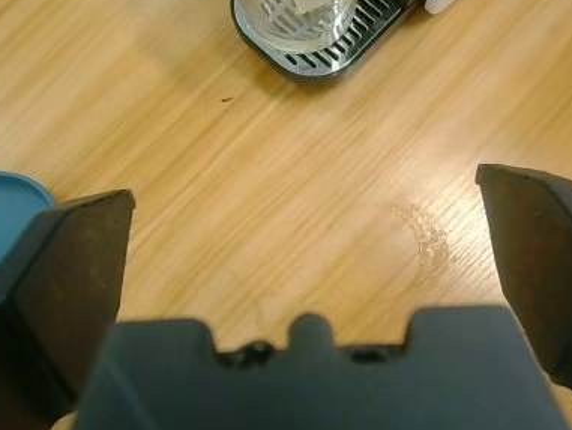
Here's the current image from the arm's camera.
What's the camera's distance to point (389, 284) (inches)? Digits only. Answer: 10.0
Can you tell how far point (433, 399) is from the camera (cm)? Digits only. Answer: 4.7
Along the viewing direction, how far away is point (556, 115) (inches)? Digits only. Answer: 10.6
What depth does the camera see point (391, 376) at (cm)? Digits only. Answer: 4.9
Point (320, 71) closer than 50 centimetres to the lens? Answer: Yes.
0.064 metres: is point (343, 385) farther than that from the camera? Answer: No.
